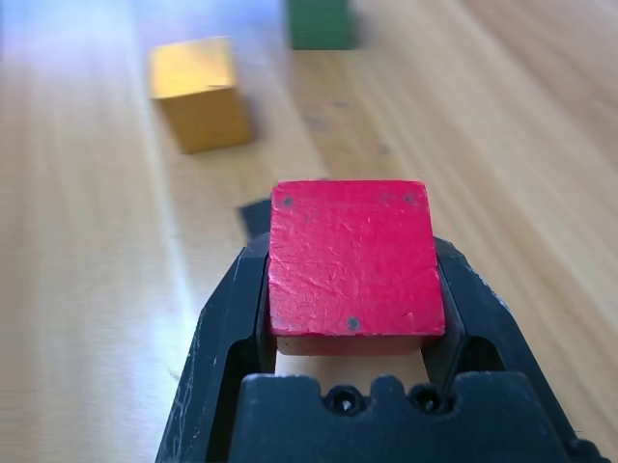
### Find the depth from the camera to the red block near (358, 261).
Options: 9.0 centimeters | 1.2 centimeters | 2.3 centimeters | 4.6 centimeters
9.0 centimeters

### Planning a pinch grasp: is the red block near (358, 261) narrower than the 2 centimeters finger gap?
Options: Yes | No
No

